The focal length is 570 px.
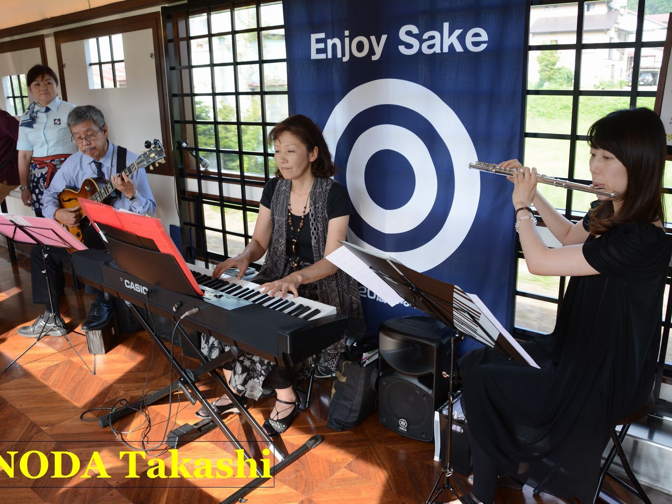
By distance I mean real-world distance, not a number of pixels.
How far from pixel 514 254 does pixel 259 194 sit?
1.81m

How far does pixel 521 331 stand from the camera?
2704 millimetres

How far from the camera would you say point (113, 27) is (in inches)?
163

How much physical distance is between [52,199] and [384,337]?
234 centimetres

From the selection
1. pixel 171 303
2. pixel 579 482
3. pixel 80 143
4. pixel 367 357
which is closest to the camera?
pixel 579 482

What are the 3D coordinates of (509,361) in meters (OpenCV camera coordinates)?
(0.62, 0.39, 2.02)

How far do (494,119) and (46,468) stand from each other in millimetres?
2434

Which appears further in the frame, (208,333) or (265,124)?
(265,124)

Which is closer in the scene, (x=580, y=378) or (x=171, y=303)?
(x=580, y=378)

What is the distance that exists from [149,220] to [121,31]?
284 cm

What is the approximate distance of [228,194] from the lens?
3.87 metres

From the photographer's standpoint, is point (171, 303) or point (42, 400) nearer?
point (171, 303)

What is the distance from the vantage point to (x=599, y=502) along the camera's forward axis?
2136mm

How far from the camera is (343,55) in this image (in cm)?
280

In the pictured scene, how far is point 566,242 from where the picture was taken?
210cm

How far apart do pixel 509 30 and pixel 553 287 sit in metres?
1.16

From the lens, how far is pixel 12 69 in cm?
553

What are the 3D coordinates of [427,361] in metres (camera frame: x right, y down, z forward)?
(0.40, 0.47, 2.44)

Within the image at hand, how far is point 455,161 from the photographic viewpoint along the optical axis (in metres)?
2.54

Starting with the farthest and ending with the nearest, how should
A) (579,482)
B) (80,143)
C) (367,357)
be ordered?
(80,143), (367,357), (579,482)

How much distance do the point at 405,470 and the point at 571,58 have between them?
1846 mm

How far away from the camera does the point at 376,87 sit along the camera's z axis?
2.73 metres

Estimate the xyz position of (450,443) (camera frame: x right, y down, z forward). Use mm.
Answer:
(400, 671, 1974)
